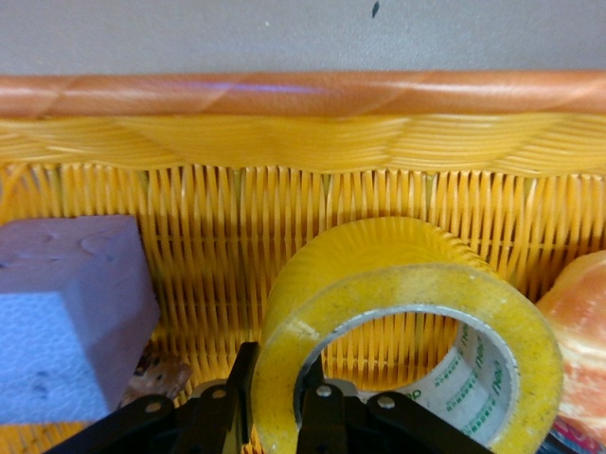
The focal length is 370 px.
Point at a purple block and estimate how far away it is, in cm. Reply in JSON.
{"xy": [65, 313], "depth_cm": 11.8}
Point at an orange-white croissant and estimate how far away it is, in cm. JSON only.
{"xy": [581, 332], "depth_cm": 14.9}
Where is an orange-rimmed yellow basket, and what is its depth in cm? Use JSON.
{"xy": [304, 95], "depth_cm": 9.2}
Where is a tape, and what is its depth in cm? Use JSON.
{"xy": [407, 284], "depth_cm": 10.9}
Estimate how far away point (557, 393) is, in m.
0.123
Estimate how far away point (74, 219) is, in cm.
16.4
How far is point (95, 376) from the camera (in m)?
0.130
